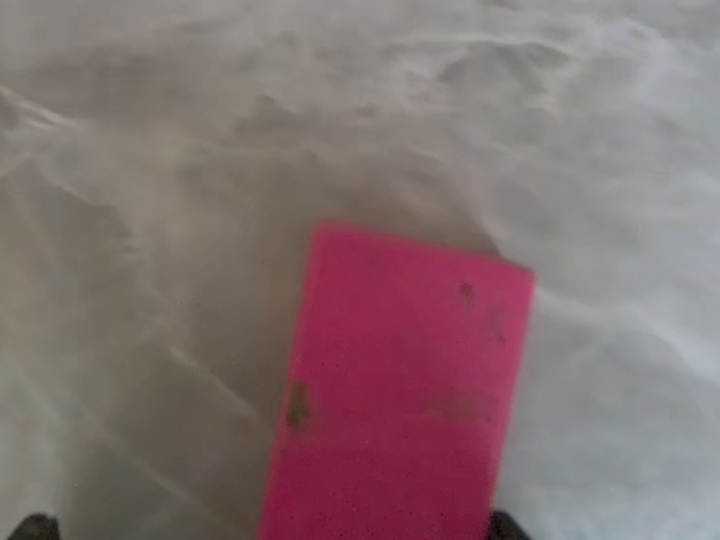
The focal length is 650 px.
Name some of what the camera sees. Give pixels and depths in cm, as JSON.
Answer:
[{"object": "separate magenta block", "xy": [387, 480], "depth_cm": 8.9}]

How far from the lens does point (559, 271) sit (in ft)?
0.336

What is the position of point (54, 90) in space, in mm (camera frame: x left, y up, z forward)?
(47, 26, 93)

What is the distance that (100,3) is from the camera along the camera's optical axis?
92mm

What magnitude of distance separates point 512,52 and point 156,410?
7.3cm

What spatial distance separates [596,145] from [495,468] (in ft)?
0.149

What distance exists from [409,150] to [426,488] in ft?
0.143

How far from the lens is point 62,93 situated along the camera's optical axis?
0.093 m

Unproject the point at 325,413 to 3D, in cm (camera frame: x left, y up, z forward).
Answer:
(0.5, -1.7, 8.7)

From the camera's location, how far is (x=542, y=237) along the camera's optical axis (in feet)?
0.333

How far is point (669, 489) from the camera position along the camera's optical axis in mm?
108

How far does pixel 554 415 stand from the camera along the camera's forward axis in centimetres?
10.5

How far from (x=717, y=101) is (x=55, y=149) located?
98mm

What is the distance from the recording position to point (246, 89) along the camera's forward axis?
0.095 m

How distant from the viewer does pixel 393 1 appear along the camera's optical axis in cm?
9.5
